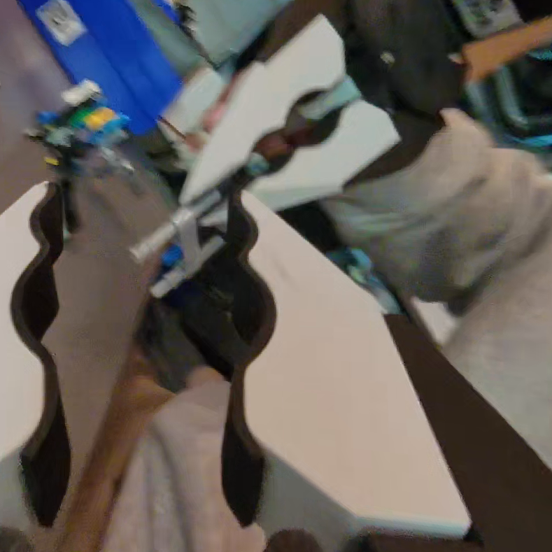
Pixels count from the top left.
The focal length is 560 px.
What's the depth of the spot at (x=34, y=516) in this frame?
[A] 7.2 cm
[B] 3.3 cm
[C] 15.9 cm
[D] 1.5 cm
A
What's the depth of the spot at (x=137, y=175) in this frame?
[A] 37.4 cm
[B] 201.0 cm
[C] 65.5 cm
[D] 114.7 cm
C
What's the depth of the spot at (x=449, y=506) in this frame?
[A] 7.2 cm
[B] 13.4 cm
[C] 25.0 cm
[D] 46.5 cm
A
